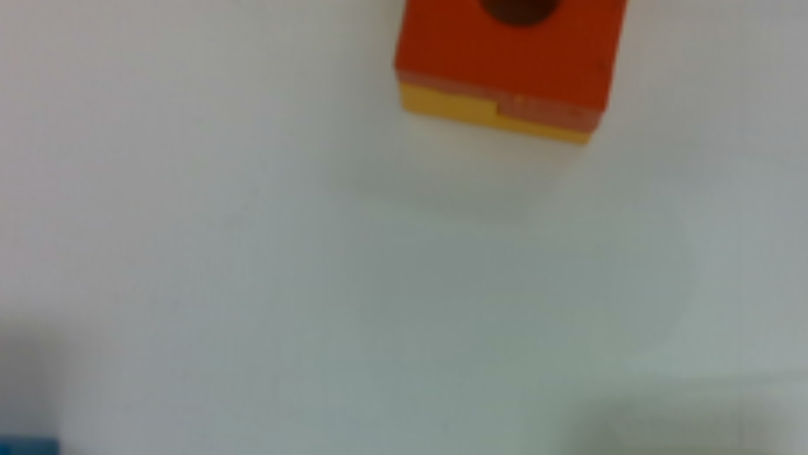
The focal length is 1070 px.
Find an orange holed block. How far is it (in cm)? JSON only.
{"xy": [522, 40], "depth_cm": 19.9}
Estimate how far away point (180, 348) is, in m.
0.227
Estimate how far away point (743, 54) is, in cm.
23.1
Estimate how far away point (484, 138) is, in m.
0.229
